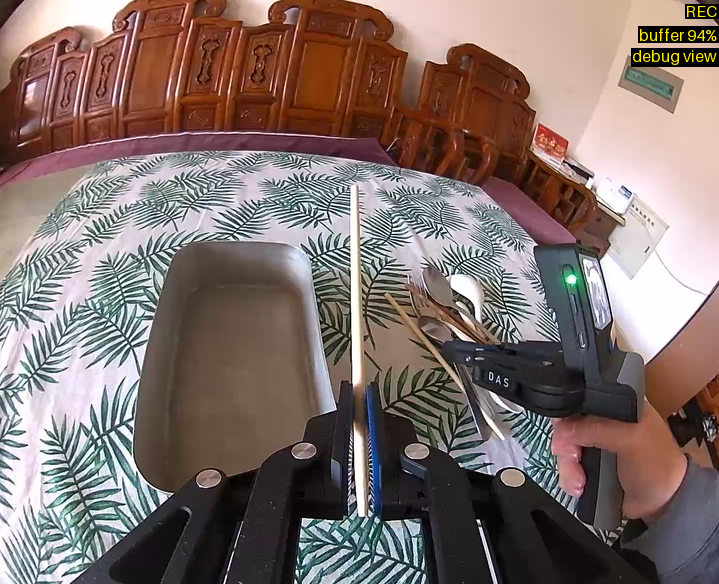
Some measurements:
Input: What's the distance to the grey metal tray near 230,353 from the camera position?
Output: Approx. 0.237 m
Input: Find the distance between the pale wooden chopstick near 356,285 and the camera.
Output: Approx. 0.168 m
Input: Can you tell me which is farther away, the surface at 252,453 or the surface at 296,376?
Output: The surface at 296,376
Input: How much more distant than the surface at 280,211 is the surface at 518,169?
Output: Approx. 1.020 m
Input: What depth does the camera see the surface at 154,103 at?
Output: Approx. 0.865 m
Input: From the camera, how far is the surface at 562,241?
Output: Approx. 1.028 m
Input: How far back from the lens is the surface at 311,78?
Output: Approx. 1.023 m
